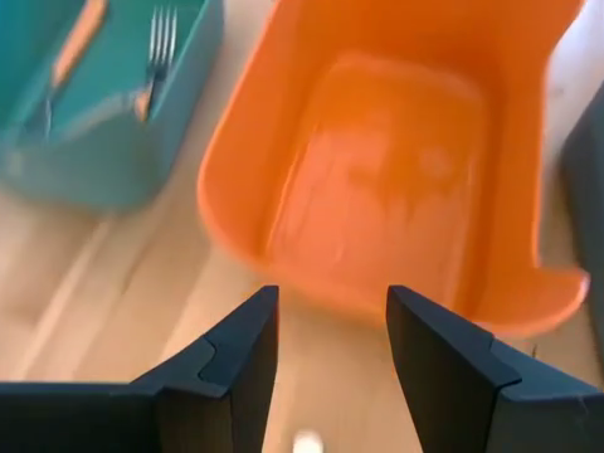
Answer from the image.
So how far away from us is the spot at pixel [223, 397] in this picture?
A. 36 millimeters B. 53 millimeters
B.
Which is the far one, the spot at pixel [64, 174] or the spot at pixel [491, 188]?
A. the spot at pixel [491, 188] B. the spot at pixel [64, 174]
A.
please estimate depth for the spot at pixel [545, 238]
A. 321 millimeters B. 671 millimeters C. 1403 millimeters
A.
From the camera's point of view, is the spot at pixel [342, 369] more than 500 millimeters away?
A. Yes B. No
B.
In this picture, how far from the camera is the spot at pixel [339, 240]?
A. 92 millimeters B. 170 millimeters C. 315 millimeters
C.
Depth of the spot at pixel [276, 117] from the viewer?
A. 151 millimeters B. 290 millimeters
B.
